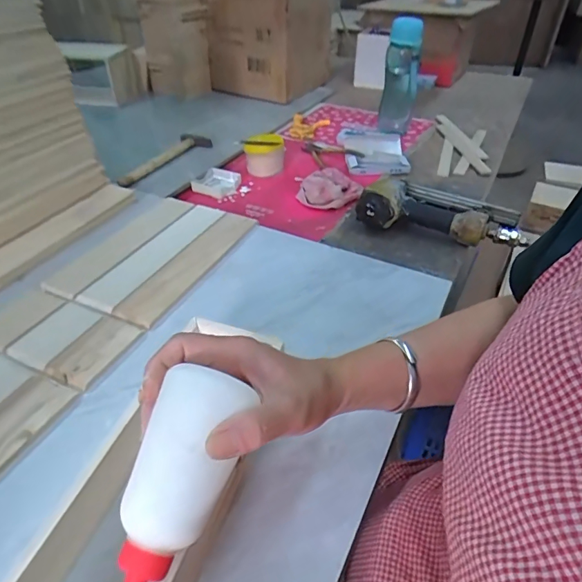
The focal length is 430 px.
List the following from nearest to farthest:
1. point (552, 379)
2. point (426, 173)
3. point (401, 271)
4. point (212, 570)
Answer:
1. point (552, 379)
2. point (212, 570)
3. point (401, 271)
4. point (426, 173)

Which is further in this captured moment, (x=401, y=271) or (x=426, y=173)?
(x=426, y=173)

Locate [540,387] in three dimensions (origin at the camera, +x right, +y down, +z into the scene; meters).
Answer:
(0.133, 0.051, 0.228)

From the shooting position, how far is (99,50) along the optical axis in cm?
113.3

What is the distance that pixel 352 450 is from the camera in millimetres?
394

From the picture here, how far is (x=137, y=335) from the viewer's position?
49.9 centimetres

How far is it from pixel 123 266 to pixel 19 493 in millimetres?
312

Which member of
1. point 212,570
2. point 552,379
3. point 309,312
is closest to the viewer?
point 552,379

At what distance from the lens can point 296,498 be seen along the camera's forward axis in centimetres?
36.0

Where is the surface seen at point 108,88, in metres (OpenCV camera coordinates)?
(-0.572, -0.632, 1.337)

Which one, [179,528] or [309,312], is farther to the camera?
[309,312]

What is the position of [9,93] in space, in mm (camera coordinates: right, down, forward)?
(-383, -268, 581)

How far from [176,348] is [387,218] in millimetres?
476

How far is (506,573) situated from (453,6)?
4.957 feet

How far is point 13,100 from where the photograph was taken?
1.947 ft

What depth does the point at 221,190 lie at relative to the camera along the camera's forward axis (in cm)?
83.2

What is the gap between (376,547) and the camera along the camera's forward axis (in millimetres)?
343

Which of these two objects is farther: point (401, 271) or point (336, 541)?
point (401, 271)

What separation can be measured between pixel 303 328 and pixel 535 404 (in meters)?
0.315

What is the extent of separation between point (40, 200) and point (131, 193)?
14.4cm

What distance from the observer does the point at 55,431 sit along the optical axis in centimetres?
40.4

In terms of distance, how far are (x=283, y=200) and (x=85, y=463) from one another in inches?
21.59

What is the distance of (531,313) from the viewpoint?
25.2 centimetres
